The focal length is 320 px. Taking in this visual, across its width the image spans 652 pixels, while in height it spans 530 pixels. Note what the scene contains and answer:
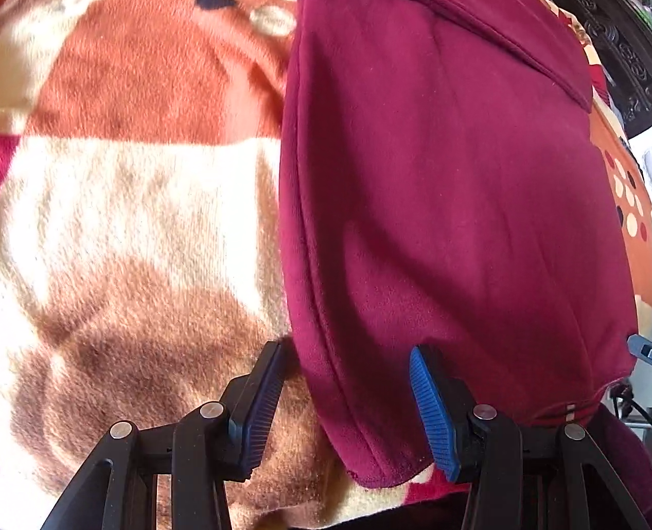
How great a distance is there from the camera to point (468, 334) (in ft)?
0.430

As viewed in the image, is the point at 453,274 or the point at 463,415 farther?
the point at 453,274

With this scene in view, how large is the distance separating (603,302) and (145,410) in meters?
0.289

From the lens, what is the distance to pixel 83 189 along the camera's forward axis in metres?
0.105

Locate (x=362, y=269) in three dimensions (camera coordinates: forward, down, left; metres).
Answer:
(0.122, 0.002, -0.014)

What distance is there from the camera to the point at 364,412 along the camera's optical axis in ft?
0.329

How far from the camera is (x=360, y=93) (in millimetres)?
150

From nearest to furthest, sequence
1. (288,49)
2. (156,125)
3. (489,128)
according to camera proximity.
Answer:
(156,125)
(288,49)
(489,128)

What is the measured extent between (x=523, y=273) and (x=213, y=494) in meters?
0.177

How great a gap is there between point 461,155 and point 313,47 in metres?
0.104

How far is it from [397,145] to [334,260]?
0.245 ft

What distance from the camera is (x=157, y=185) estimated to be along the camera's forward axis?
119mm

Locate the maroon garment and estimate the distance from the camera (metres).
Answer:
[453,198], 0.155 metres

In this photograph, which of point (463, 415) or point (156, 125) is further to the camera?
point (156, 125)

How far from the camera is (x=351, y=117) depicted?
0.476 ft

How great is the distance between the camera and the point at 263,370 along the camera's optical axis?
94mm

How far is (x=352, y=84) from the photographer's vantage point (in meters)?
0.150

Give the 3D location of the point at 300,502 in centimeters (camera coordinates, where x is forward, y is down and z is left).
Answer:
(10.0, 9.5, 1.2)
